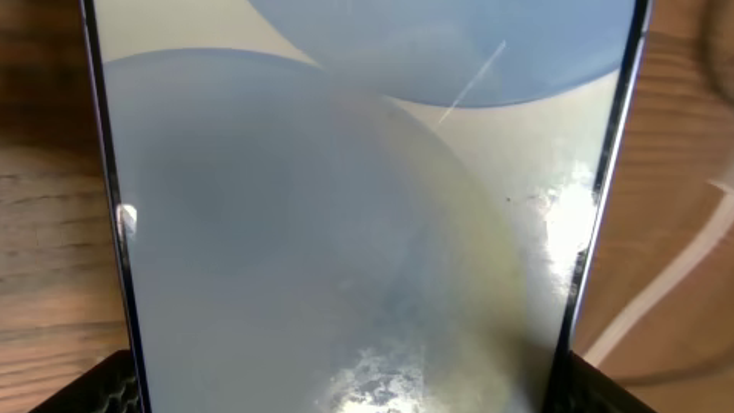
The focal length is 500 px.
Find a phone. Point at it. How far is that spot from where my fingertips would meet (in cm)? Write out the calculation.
Where the fingertips would meet: at (326, 380), depth ~ 9.5 cm
Phone: at (363, 79), depth ~ 7.2 cm
Ahead = object depth - fingertip depth = 7.2 - 9.5 = -2.3 cm
Right of the fingertips ~ 0.5 cm
Down from the fingertips ~ -5.2 cm
Total distance = sqrt(ahead**2 + right**2 + down**2) = sqrt((-2.3)**2 + 0.5**2 + (-5.2)**2) = 5.7 cm
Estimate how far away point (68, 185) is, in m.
0.11
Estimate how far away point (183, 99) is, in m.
0.07
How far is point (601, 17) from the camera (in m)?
0.07
